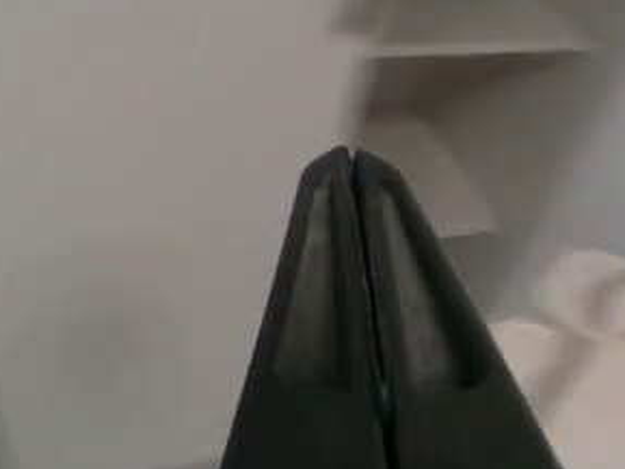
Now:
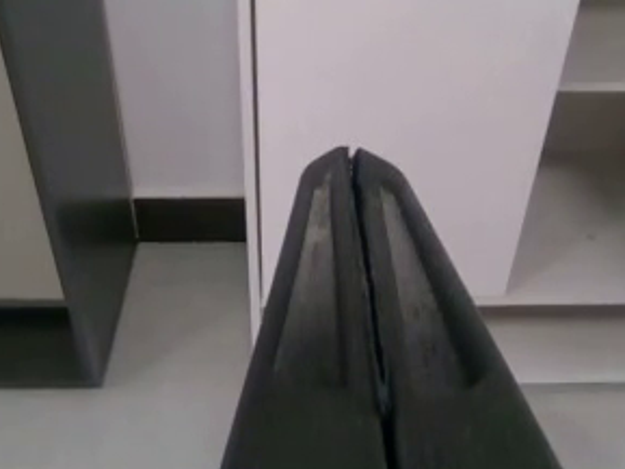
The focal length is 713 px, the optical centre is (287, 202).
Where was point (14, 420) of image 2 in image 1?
out of view
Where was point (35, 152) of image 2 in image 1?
out of view
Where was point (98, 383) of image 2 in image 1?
out of view
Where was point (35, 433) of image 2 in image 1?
out of view
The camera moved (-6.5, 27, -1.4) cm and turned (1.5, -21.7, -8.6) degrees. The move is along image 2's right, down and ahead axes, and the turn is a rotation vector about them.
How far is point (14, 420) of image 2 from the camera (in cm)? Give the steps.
In image 1: out of view, so can't triangulate
Estimated depth ≈ 74.2 cm
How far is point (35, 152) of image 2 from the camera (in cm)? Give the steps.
In image 1: out of view, so can't triangulate
Estimated depth ≈ 58.0 cm
